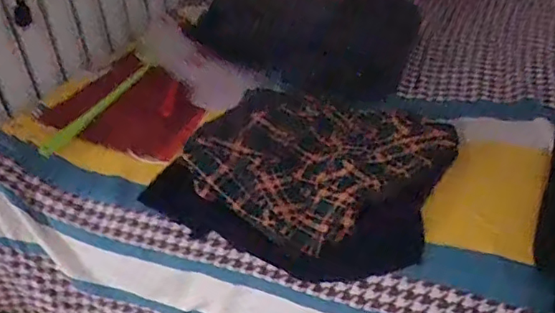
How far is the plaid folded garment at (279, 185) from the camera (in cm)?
87.0
